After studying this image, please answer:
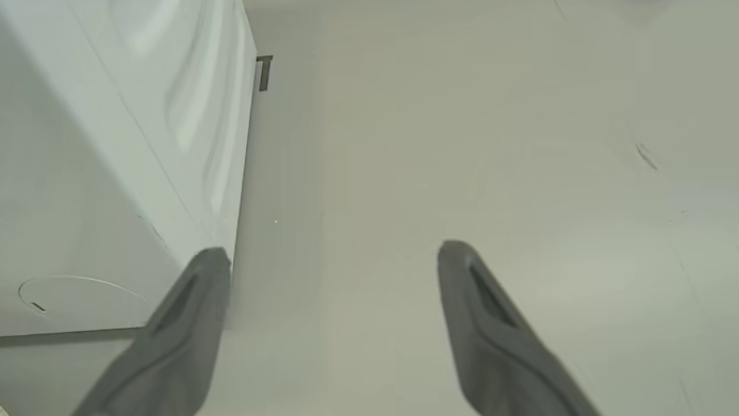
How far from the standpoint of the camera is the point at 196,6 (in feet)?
1.56

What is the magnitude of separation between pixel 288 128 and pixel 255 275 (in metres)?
0.21

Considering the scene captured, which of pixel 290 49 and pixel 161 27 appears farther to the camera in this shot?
pixel 290 49

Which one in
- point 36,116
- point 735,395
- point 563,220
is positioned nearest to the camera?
point 36,116

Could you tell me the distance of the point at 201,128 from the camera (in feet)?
1.54

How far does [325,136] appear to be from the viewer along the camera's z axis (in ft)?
2.17

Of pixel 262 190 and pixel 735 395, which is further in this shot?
pixel 262 190

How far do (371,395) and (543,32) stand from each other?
1.795 feet

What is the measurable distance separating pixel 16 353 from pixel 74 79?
0.39 m

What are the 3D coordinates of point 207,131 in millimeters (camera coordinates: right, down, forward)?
(-151, -71, 481)

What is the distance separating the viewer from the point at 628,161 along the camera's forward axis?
599 mm

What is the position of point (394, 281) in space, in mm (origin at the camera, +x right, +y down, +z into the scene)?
(24, 74, 536)

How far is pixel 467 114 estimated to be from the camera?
0.66 m

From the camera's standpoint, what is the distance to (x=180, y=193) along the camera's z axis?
0.41 meters

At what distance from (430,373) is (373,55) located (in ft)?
1.49

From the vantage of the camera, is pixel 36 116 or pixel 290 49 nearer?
pixel 36 116

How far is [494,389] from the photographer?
8.6 cm

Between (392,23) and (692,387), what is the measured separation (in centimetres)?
58.9

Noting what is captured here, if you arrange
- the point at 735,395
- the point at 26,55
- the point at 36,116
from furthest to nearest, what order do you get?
the point at 735,395 > the point at 36,116 > the point at 26,55

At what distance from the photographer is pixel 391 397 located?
47.0 centimetres

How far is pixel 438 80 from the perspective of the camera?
0.70 meters

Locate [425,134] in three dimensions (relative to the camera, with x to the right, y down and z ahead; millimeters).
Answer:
(68, -89, 648)

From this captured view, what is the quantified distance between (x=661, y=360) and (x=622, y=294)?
0.214ft
